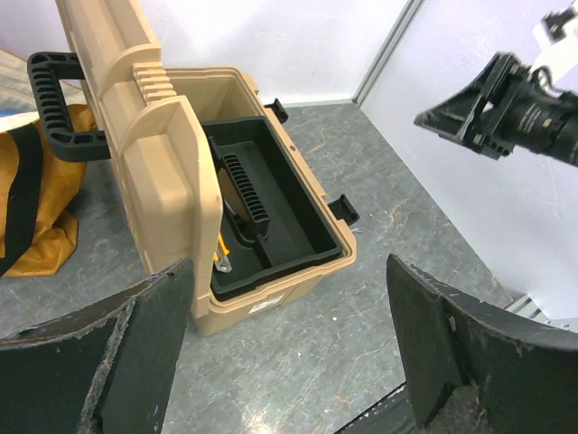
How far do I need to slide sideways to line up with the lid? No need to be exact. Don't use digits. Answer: Eight centimetres left.
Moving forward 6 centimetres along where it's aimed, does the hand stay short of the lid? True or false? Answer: True.
